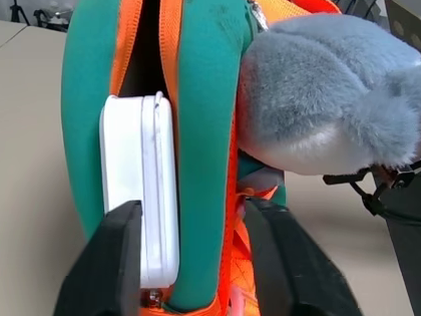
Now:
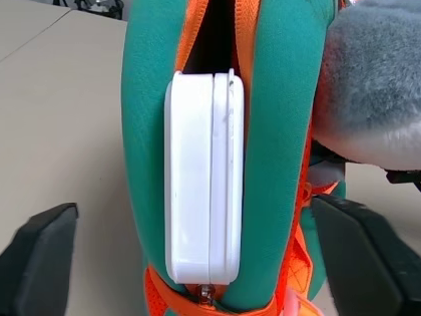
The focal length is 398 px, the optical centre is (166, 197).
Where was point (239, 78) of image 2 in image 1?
[166, 100]
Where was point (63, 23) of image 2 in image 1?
[19, 39]
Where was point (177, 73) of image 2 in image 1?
[111, 97]
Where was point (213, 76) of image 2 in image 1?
[142, 99]
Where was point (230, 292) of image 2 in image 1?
[175, 294]
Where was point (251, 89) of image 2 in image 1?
[177, 109]
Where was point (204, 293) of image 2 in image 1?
[152, 297]
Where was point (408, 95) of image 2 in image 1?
[305, 112]
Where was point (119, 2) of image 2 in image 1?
hidden
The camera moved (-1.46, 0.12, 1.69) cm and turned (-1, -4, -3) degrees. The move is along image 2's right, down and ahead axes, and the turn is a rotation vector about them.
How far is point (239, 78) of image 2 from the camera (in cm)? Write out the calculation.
Same point in image 1: (166, 100)
Lens distortion: small
Without the rotation = (166, 100) rotated by (1, 4, 3) degrees = (199, 93)
Shift in x = 199 - 239 = -40 px
Pixels from centre = 199 - 166 = 33 px
Depth = (focal length * move right - pixels from centre * move ahead) / shift = (398 * (-1.46) - 33 * 1.69) / (-40) = (-581.08 - 55.77) / (-40) = -636.85 / (-40) = 15.9 cm
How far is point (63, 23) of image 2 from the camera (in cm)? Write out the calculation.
Same point in image 1: (19, 39)
Lens distortion: small
Without the rotation = (19, 39) rotated by (1, 4, 3) degrees = (57, 28)
Shift in x = 57 - 63 = -6 px, too small to triangulate
Depth by eye: about 70.8 cm
